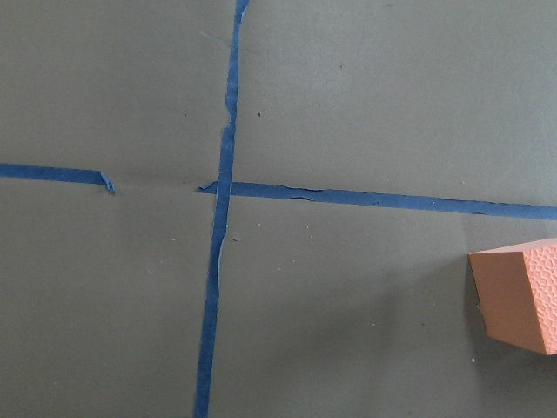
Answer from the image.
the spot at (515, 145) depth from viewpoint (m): 0.304
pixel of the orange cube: (522, 297)
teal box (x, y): not in this picture
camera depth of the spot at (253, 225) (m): 0.290
